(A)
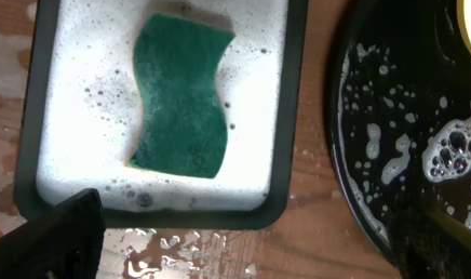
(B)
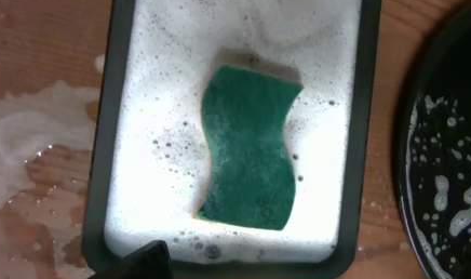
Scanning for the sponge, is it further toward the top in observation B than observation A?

no

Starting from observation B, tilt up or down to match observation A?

down

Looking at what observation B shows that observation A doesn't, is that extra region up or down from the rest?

up

